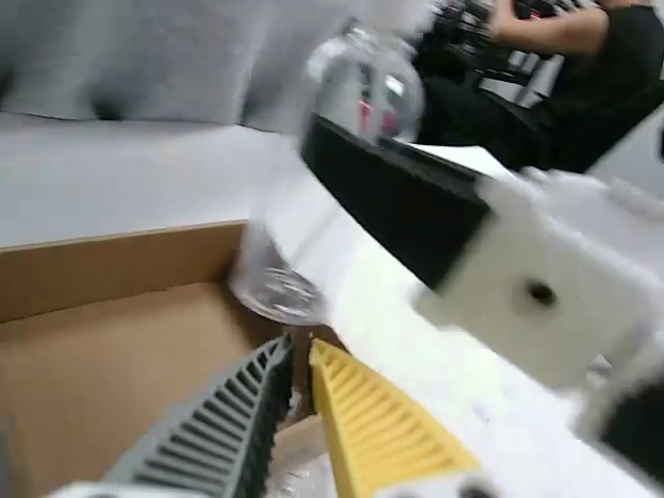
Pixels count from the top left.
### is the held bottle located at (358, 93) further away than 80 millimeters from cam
yep

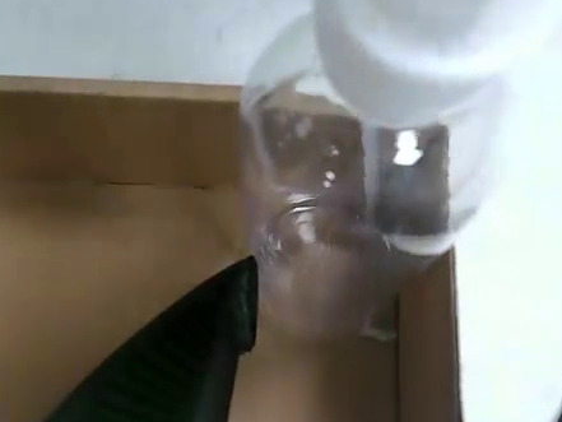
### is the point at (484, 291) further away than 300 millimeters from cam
nope

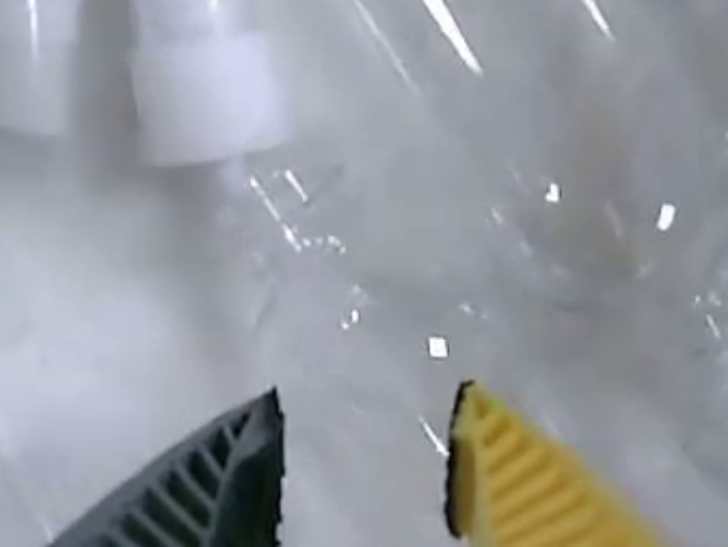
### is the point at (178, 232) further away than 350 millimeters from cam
nope

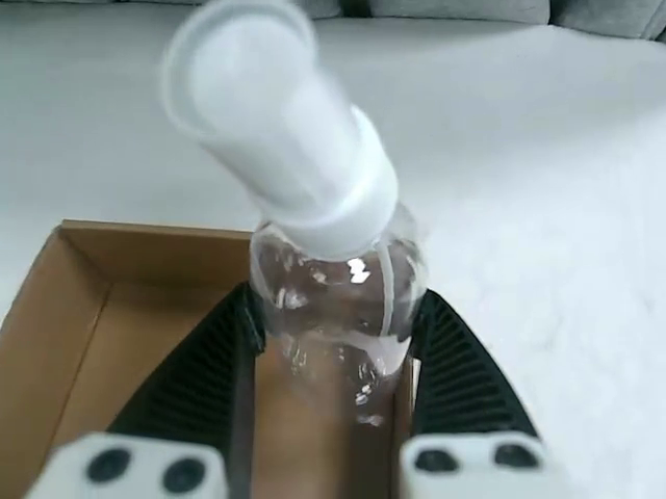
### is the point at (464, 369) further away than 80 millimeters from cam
yep

